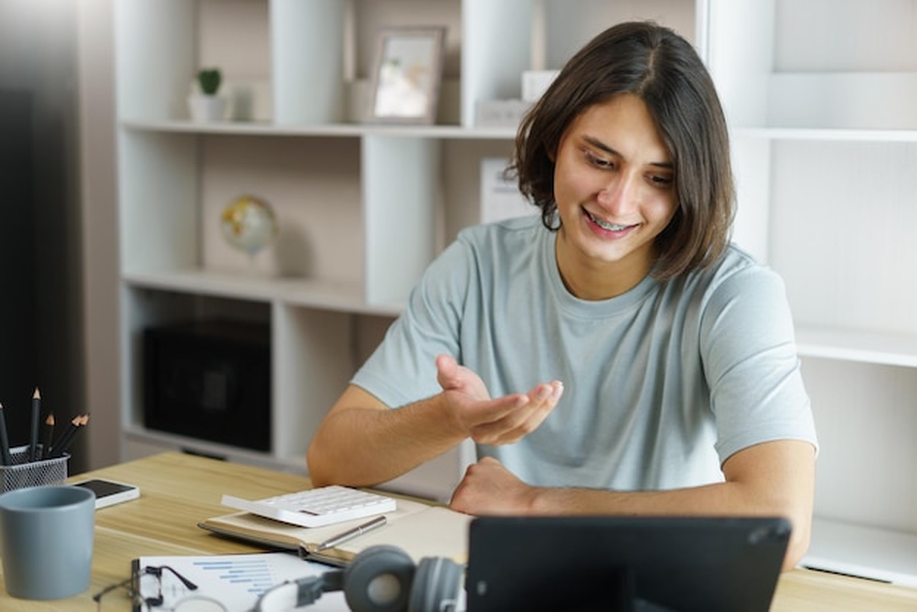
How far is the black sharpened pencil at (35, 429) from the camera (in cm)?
198.6
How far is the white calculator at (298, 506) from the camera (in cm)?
196.3
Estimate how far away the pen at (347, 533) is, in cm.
189.5
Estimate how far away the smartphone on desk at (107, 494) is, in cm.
209.0
